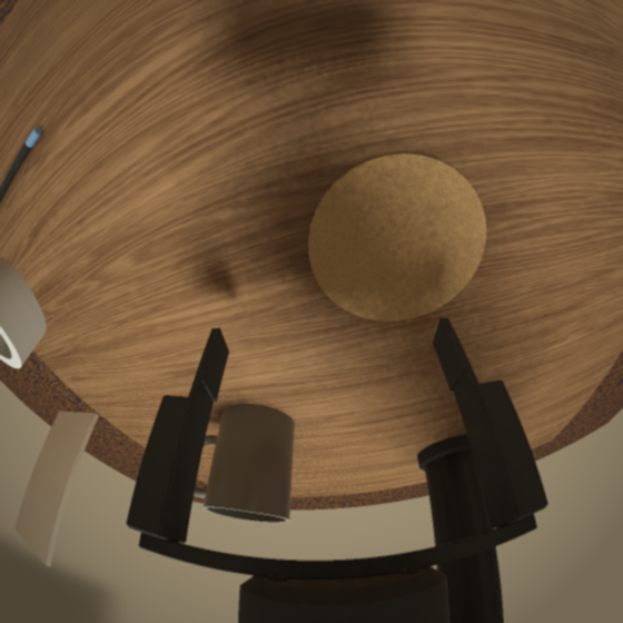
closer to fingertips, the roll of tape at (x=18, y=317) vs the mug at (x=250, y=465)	mug
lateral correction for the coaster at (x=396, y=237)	right
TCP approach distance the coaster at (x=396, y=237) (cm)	3.2
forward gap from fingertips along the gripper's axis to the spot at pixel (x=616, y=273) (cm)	3.3
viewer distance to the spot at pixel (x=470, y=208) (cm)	11.5
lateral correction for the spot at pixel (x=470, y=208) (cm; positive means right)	7.0
